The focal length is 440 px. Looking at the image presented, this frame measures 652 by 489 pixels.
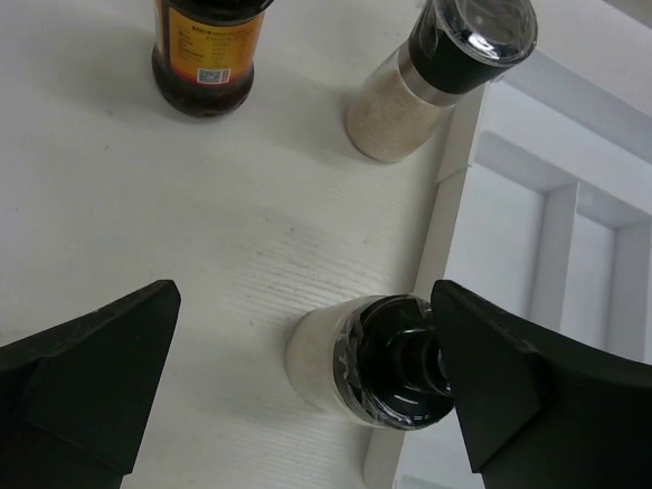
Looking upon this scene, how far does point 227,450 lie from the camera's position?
0.257 m

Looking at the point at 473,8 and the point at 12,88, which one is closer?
the point at 473,8

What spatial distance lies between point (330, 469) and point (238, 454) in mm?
59

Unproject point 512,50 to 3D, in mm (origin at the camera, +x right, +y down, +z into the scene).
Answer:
(95, -99, 222)

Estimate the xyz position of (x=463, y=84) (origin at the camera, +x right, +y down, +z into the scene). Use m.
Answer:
(0.076, -0.088, 0.240)

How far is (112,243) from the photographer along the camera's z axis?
26.2 cm

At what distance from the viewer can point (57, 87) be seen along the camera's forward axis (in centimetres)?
27.1

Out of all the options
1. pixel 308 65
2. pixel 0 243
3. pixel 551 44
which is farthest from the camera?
pixel 551 44

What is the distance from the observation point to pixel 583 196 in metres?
0.365

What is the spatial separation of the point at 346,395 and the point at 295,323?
0.331 ft

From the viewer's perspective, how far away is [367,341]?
180 mm

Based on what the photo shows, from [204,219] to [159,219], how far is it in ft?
0.091

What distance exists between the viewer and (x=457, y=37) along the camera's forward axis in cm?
21.3

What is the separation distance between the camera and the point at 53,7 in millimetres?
282

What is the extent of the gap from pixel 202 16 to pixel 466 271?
0.248 metres

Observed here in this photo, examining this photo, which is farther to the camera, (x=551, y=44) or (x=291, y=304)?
(x=551, y=44)

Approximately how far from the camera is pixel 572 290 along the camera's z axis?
14.32 inches

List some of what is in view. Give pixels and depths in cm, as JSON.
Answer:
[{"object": "amber red-capped bottle", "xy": [214, 35], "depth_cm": 21.7}, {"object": "pale black-capped bottle", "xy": [437, 68], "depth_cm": 23.6}]
